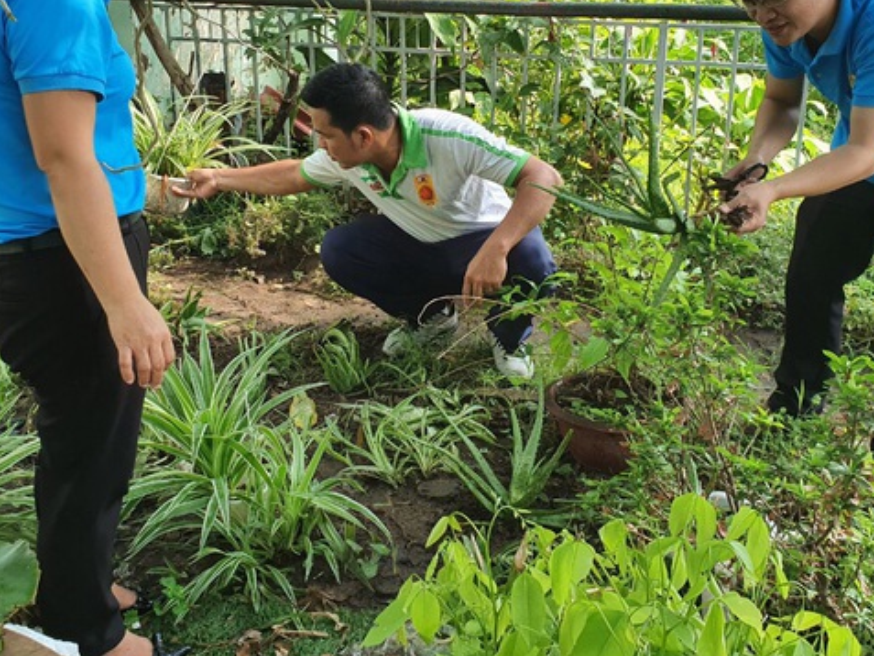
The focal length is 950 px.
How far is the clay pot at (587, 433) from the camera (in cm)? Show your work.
Opposite edges: (553, 383), (618, 473)
True span ≈ 30.5 cm
Span in pixels = √((618 - 553)² + (473 - 383)²) = 111 px
Depth = focal length · true span / span in pixels = 950 · 30.5 / 111 = 261.0 cm
